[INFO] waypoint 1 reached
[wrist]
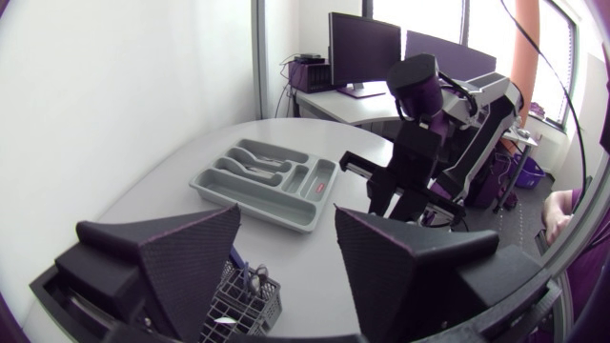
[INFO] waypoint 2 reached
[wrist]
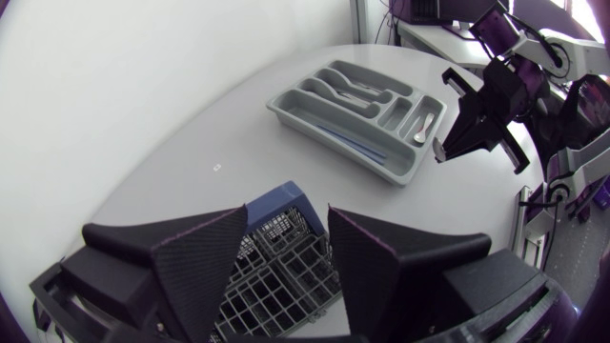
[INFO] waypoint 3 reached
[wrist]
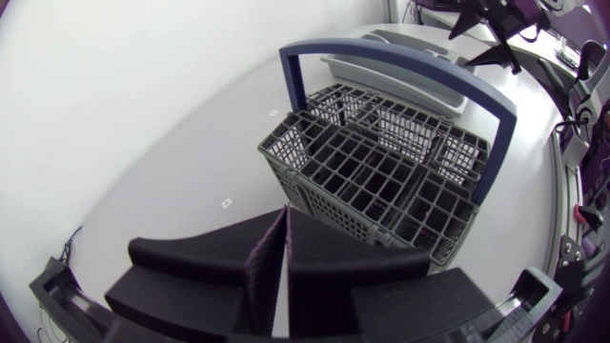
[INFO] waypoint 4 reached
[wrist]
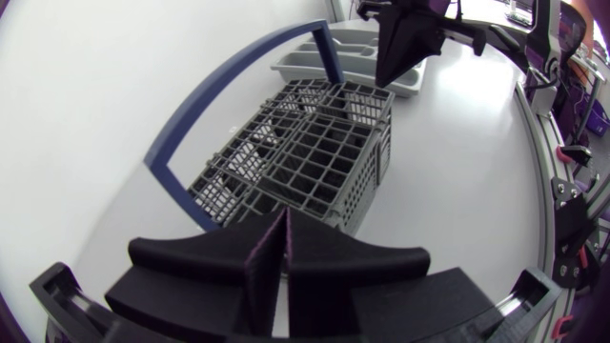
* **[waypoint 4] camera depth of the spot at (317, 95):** 245 mm
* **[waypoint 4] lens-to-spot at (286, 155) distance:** 193 mm
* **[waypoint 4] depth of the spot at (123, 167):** 487 mm
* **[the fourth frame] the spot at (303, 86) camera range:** 267 mm
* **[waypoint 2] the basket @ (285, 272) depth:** 194 mm
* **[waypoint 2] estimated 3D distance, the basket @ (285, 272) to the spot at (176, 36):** 654 mm
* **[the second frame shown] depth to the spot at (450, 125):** 429 mm
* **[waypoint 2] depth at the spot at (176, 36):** 497 mm
